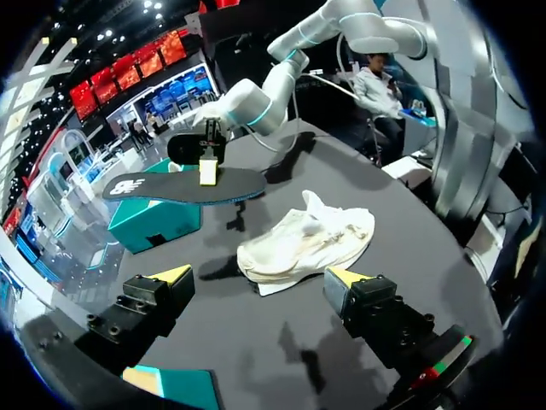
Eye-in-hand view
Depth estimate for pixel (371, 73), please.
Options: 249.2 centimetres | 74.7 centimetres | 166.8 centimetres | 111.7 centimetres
111.7 centimetres
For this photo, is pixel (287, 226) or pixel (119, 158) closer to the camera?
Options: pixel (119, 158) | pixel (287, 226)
pixel (287, 226)
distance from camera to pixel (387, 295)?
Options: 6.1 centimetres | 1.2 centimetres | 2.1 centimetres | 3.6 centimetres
6.1 centimetres
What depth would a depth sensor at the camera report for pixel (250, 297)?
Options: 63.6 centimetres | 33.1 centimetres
33.1 centimetres
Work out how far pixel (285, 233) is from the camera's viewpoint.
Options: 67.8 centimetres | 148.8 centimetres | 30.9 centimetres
30.9 centimetres
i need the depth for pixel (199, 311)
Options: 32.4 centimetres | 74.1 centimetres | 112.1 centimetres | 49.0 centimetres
32.4 centimetres
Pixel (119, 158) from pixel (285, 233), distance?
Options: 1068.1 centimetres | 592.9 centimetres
592.9 centimetres
